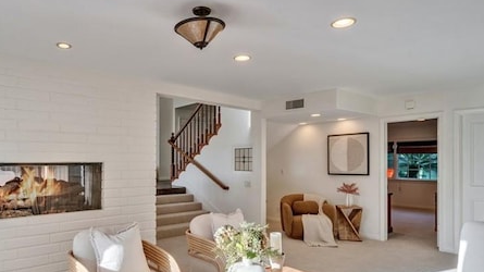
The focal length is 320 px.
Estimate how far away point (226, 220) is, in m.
3.33
